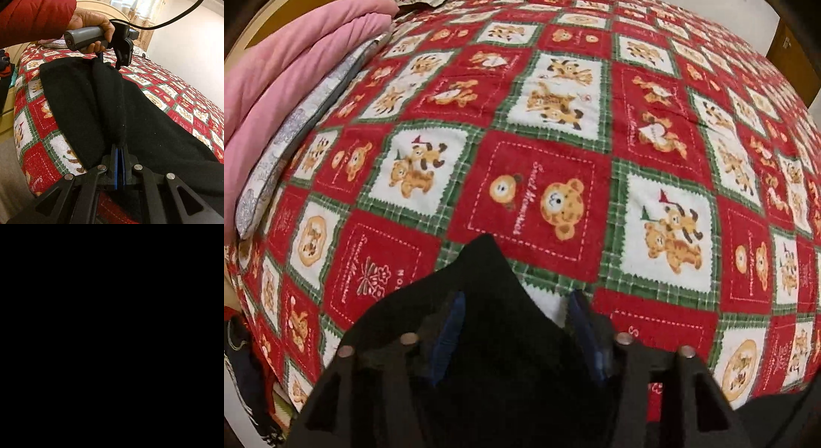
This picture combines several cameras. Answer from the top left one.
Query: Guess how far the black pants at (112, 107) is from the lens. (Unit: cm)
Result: 15.7 cm
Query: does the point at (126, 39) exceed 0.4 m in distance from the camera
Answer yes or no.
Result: no
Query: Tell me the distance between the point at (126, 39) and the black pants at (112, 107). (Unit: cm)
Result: 15.8 cm
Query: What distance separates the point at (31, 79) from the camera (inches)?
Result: 8.4 in
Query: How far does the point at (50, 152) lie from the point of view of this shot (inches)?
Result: 4.2 in
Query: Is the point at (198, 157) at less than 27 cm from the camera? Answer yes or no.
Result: yes
